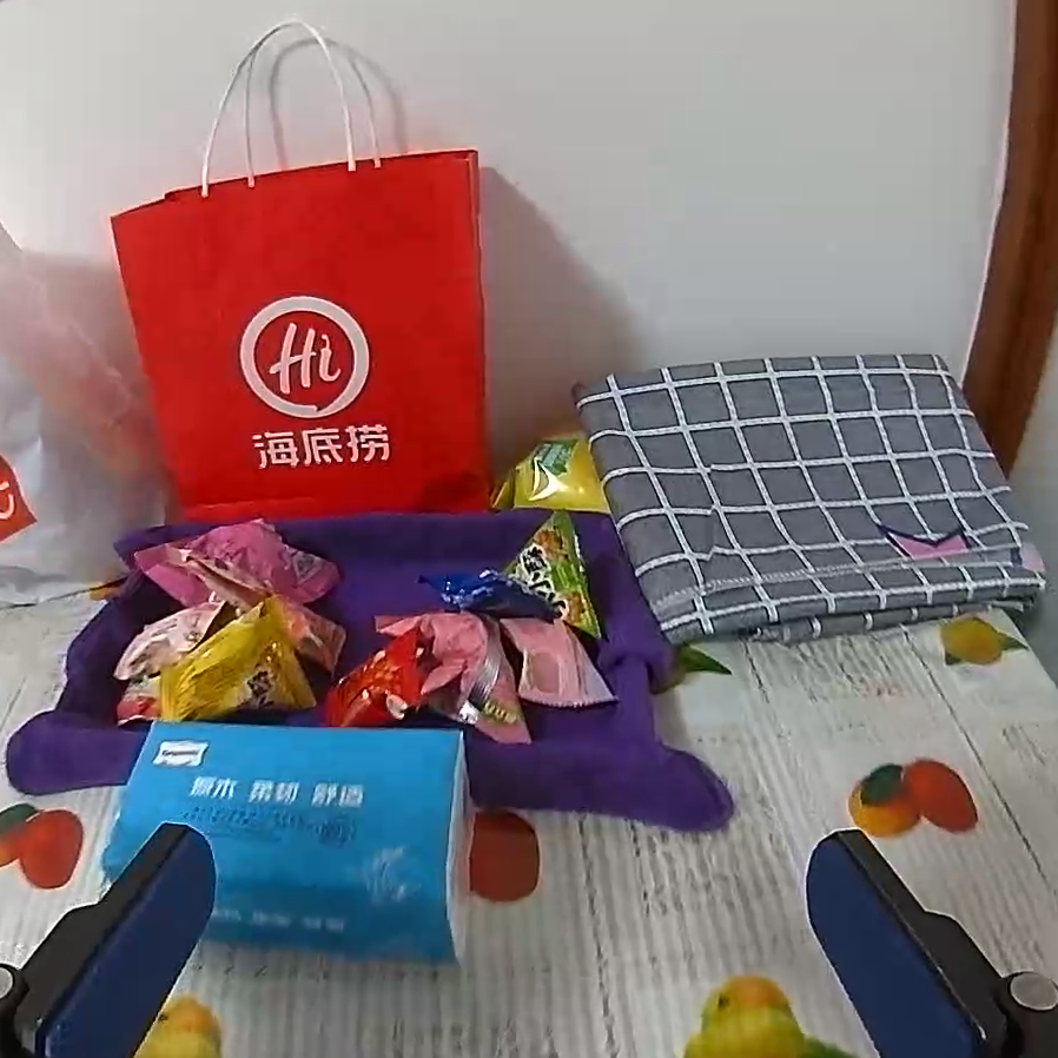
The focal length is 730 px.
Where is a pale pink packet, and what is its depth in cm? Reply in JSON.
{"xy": [559, 674], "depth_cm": 39.1}
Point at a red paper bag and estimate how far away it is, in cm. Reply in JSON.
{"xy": [310, 308], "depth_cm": 40.2}
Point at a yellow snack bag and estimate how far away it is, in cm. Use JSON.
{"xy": [245, 663], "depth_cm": 36.3}
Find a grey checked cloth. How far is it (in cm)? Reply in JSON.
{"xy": [788, 500], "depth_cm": 49.1}
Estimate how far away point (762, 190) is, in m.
0.463
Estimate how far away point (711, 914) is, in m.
0.307
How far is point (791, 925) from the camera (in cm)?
29.7
